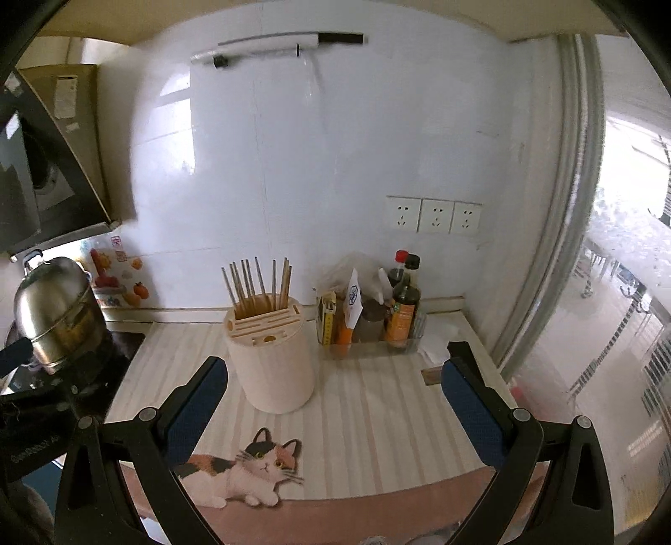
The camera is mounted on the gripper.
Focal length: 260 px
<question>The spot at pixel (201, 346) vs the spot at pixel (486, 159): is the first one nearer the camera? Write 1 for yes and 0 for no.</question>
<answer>0</answer>
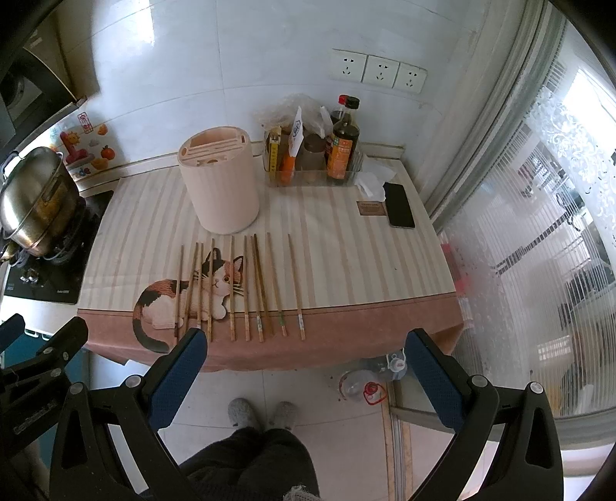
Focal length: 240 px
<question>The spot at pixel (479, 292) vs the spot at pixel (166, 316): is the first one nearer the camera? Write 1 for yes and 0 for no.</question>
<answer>0</answer>
